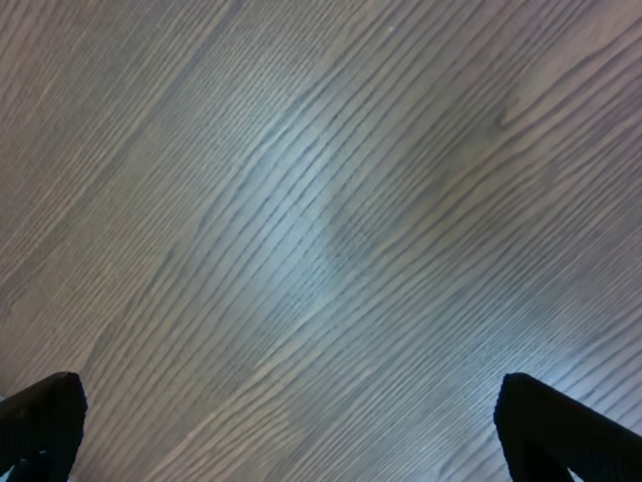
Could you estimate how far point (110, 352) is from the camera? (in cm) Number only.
37.7

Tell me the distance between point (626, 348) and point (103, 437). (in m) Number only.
0.443

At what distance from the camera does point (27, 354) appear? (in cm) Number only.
38.7

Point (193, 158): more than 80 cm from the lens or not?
No

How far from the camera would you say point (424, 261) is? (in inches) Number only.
13.3

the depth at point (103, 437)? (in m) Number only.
0.392

